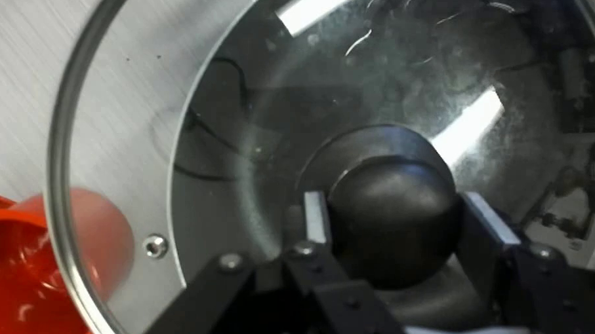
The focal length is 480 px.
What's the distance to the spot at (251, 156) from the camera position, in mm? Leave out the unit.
207
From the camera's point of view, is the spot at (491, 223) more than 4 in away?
yes
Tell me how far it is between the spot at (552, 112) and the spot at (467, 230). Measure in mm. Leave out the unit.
92
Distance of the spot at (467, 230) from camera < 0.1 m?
no
